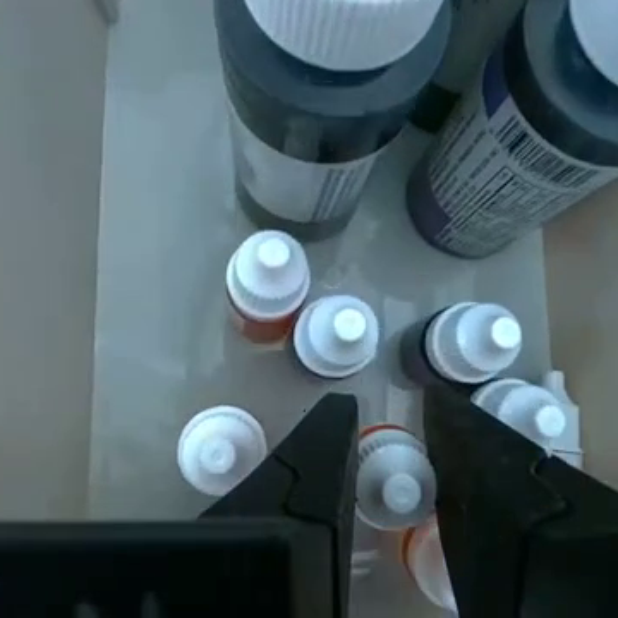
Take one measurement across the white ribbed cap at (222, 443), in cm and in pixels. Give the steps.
True span ≈ 1.7 cm
Opposite edges: (186, 480), (251, 415)
Apparent span = √((251 − 186)² + (480 − 415)²) = 92 px
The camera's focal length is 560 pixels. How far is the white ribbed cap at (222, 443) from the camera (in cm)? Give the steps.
Depth = focal length × true span / apparent span = 560 × 1.7 / 92 = 10.3 cm
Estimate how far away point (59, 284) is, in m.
0.12
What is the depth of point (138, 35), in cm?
15.5
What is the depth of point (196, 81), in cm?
15.5
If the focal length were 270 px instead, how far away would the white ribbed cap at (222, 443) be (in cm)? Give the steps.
Depth = focal length × true span / apparent span = 270 × 1.7 / 92 = 5.0 cm
